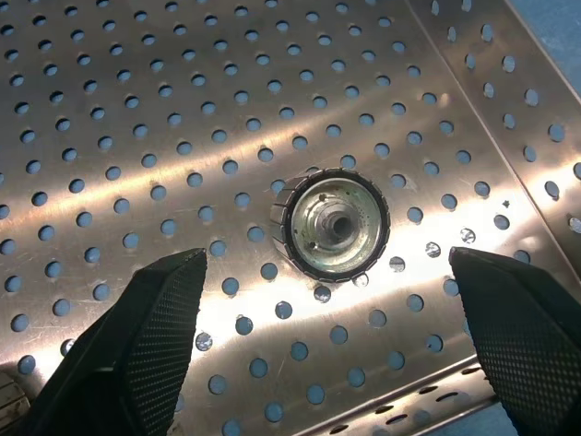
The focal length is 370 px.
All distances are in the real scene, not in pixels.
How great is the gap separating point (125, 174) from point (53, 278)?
0.05m

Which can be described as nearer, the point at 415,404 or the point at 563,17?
the point at 415,404

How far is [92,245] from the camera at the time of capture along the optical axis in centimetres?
15.2

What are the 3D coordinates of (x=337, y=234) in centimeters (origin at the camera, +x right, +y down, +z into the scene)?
(1.7, 0.6, 13.2)

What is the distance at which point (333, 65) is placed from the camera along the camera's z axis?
18.1 centimetres

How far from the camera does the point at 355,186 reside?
5.29 inches

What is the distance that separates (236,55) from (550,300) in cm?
16.9

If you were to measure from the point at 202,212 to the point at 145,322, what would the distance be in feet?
0.32

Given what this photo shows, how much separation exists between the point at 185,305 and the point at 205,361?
2.54 inches

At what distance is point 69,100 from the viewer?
0.570 ft

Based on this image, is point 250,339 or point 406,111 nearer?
point 250,339

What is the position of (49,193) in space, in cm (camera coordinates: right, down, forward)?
(-10.8, -1.1, 15.9)

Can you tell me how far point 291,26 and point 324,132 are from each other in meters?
0.07

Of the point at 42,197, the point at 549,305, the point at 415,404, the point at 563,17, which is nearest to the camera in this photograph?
the point at 549,305

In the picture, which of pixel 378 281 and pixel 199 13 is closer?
pixel 378 281

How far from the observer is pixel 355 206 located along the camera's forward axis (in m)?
0.14

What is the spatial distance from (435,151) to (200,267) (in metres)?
0.12

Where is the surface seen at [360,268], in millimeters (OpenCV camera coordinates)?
(26, 19, 137)

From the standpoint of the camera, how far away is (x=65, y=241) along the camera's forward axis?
15.3cm

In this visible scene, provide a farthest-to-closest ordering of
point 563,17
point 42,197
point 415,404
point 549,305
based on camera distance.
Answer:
point 563,17 → point 42,197 → point 415,404 → point 549,305

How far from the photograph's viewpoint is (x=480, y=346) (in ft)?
0.28

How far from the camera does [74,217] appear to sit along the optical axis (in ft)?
0.51

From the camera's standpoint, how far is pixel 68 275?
0.15m
